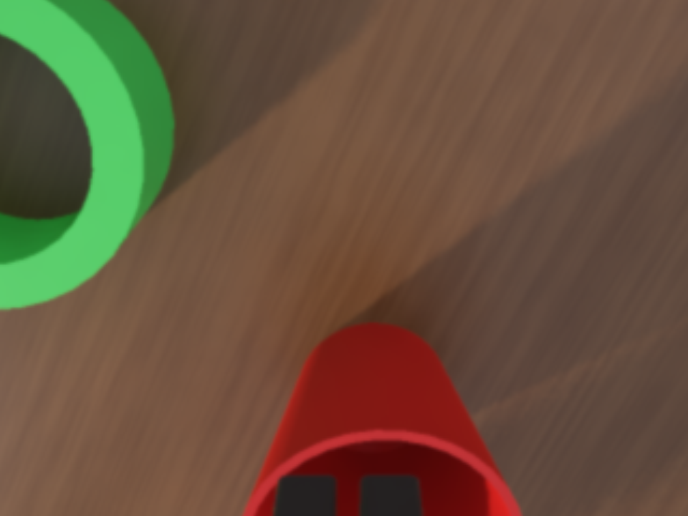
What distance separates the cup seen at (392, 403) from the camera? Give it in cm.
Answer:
25.5 centimetres.
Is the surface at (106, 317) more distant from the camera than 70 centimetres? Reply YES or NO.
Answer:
NO.
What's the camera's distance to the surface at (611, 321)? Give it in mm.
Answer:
333 millimetres.
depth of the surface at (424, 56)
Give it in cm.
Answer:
29.7 centimetres.
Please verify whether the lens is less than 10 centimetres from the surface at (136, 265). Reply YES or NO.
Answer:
NO.
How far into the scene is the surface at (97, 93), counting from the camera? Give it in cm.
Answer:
25.5 centimetres.
